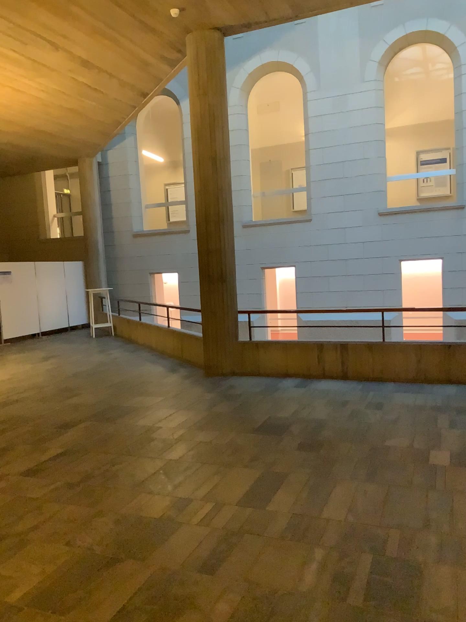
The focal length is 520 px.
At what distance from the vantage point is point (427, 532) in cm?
291

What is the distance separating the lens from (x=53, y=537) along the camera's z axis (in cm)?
306

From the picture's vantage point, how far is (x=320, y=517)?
3133 millimetres

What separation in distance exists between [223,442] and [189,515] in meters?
1.29

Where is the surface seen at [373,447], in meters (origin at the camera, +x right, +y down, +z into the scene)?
(1.15, 1.16, 4.18)

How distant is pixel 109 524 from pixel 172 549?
0.53 meters

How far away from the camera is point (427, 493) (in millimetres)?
3361

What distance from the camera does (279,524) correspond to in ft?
10.1

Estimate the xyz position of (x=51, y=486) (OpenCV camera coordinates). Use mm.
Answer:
(-1325, 1329, 3777)

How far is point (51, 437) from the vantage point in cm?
478

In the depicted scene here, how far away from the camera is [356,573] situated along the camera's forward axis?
2559 mm

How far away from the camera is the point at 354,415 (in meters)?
4.99

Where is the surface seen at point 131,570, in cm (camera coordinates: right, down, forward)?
(-52, 138, 267)

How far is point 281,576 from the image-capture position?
257cm
